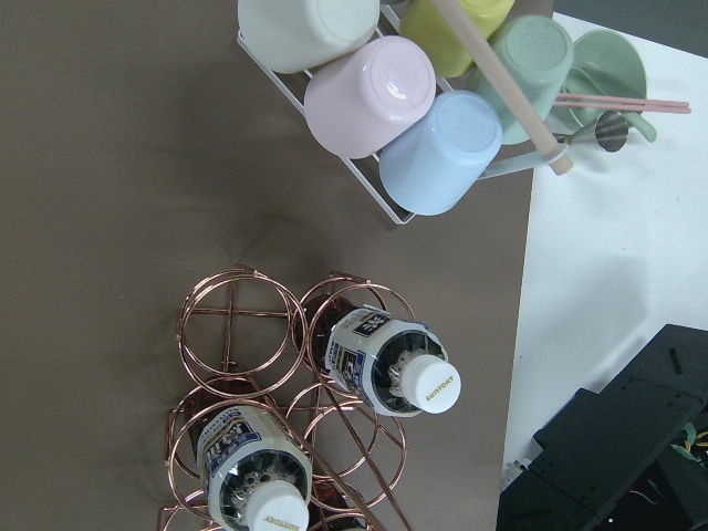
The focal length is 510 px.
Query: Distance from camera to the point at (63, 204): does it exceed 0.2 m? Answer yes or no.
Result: Yes.
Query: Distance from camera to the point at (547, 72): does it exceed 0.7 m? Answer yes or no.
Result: No.
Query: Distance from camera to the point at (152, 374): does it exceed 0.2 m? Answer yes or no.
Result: Yes.
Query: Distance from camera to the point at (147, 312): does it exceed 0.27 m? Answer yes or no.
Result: Yes.
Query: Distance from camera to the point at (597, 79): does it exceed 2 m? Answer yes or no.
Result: No.
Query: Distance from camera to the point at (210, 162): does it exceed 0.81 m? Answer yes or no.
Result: No.
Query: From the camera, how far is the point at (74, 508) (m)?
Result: 0.431
